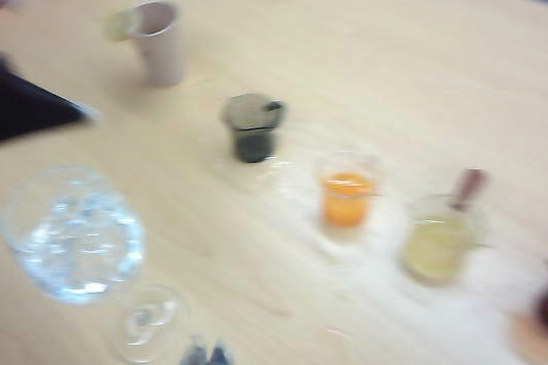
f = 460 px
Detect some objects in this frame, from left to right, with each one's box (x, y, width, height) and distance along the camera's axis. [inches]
beige cup: [130, 1, 56, 86]; 22.7 in
glass of orange liquid: [318, 150, 62, 77]; 18.6 in
orange plastic object: [323, 172, 52, 54]; 18.1 in
glass of yellow liquid: [402, 195, 81, 87]; 17.1 in

